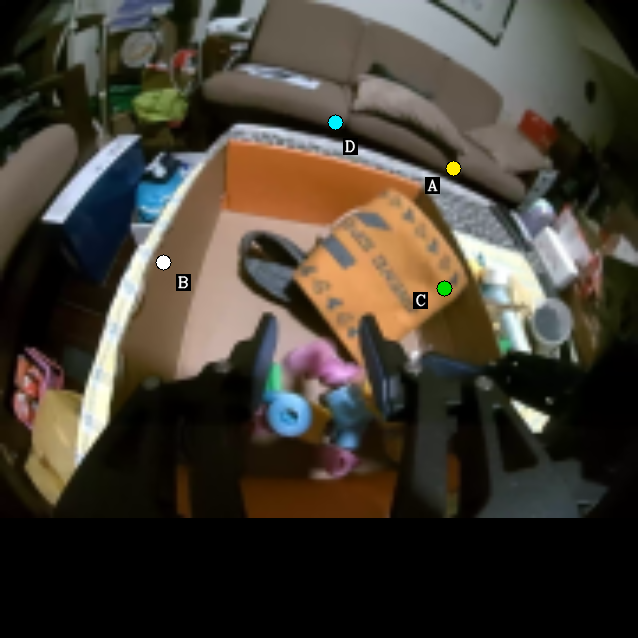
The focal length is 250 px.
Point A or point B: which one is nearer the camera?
point B

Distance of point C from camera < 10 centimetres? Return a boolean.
false

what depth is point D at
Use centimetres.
approx. 86.1 centimetres

